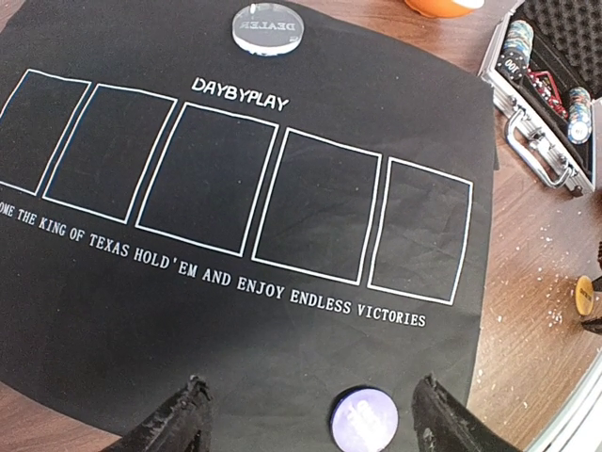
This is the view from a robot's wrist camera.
Q: Would pushing the purple disc at pixel (x=364, y=421) to the left, as seen from the camera, move it toward the pale grey disc at pixel (x=268, y=26)?
A: yes
Q: If the image's left-right axis were kept as is, which side of the pale grey disc at pixel (x=268, y=26) would the purple disc at pixel (x=364, y=421) be on: right or left?
A: right
